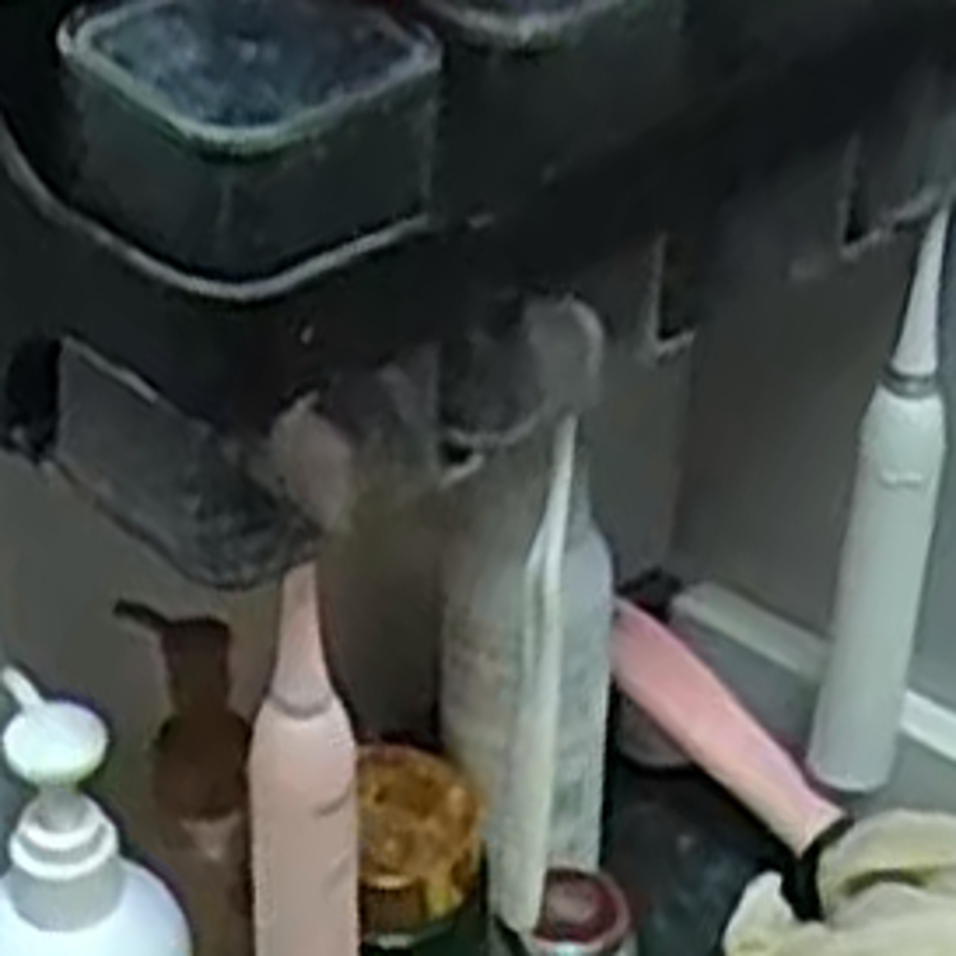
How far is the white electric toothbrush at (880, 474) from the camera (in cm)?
66.2
